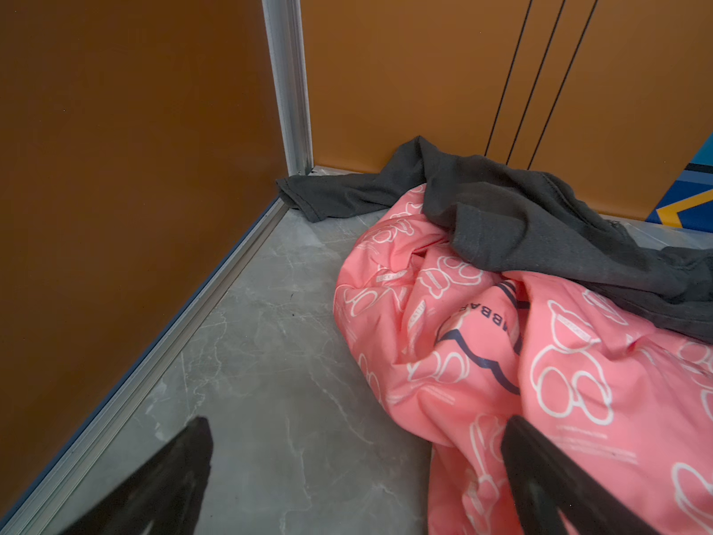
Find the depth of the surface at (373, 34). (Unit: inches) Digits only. 17.4
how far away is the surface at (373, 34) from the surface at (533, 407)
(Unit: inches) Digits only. 19.4
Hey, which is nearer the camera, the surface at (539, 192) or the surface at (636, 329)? surface at (636, 329)
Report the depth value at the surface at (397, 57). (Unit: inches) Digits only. 17.7
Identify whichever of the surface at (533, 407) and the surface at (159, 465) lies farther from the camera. surface at (533, 407)
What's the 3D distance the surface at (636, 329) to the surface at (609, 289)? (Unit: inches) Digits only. 1.6
